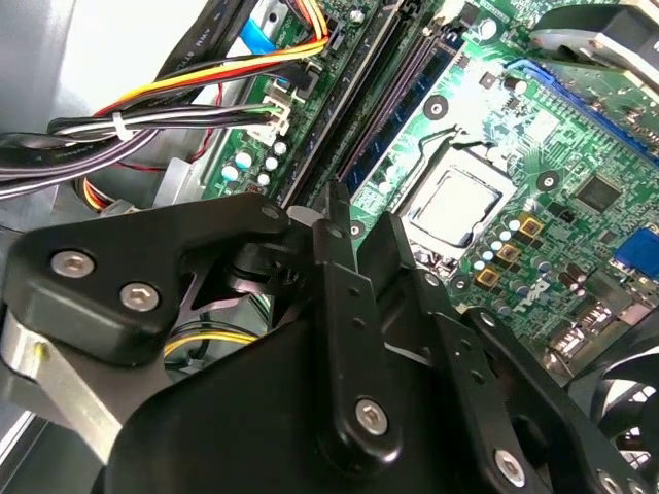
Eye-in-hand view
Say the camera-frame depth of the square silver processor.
About 0.215 m
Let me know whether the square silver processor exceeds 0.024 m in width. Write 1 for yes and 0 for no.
1
